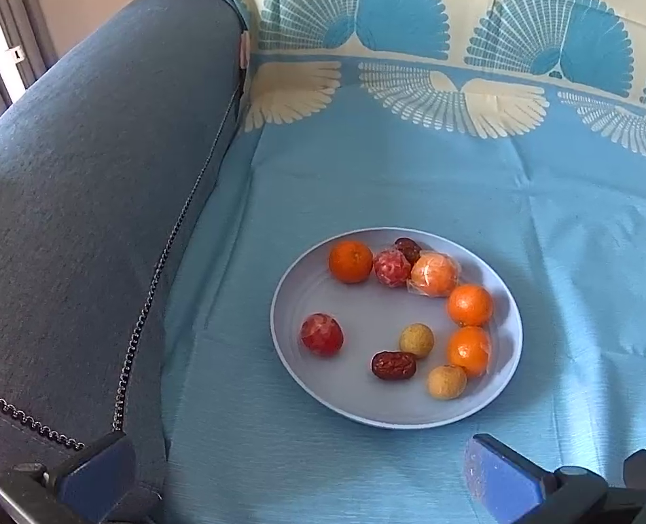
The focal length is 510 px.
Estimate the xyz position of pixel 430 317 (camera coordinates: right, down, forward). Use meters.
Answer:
(0.088, 0.045, 0.409)

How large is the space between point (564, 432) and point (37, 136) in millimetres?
462

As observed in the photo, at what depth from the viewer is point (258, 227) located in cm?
48.1

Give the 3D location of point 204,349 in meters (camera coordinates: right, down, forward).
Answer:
(-0.091, 0.067, 0.377)

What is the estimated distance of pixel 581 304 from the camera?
418 mm

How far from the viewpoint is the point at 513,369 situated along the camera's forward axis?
0.348 meters

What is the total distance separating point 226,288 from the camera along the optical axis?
0.426m

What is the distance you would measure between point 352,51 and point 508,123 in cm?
23.6

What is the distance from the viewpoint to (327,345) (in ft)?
1.232

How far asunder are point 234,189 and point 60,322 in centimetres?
30.0

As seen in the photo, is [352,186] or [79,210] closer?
[79,210]

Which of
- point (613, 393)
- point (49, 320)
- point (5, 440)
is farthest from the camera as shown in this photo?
point (613, 393)

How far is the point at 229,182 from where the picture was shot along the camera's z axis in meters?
0.550

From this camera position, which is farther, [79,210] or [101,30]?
[101,30]

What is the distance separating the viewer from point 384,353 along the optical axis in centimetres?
36.8

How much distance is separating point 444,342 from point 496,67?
0.478 meters

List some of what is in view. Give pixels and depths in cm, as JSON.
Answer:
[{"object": "pale blue plate", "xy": [315, 387], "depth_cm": 35.6}, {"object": "dark red date", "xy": [393, 366], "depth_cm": 36.0}, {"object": "blue sofa armrest", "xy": [60, 216], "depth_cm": 30.3}]

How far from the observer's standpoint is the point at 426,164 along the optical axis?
22.23 inches
